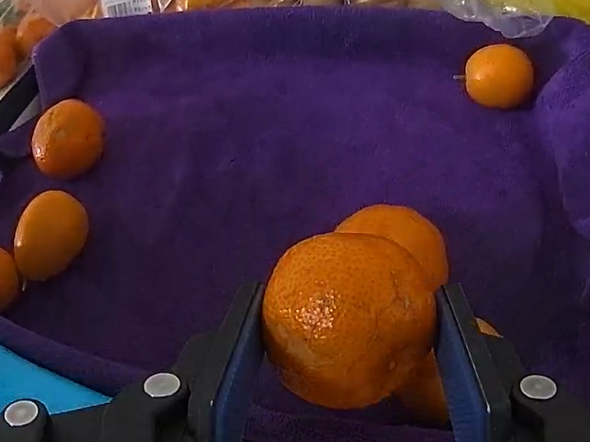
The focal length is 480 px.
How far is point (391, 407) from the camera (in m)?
0.142
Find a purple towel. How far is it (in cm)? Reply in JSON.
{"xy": [252, 130], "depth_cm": 23.8}
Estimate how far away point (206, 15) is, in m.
0.264
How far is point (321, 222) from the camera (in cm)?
19.6
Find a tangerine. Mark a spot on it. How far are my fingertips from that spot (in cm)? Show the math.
Where the fingertips would meet: at (354, 305), depth ≈ 12.9 cm
Tangerine: at (347, 302), depth ≈ 9.9 cm
Forward = object depth - fingertip depth = 9.9 - 12.9 = -3.0 cm
Right of the fingertips ≈ -0.2 cm
Down from the fingertips ≈ -0.9 cm
Straight-line distance = √(forward² + right² + down²) = √((-3.0)² + (-0.2)² + (-0.9)²) = 3.1 cm
